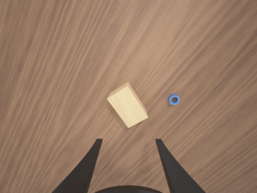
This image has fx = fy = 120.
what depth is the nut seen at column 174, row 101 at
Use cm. 15.6 cm
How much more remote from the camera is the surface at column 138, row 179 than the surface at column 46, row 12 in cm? 8.2 cm
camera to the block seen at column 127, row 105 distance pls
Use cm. 13.7 cm
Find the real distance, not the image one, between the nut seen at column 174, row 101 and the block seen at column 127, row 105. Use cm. 6.6 cm
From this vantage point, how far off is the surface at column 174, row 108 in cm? 16.3 cm
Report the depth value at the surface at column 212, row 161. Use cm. 19.2 cm
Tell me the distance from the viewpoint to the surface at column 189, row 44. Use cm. 13.6 cm
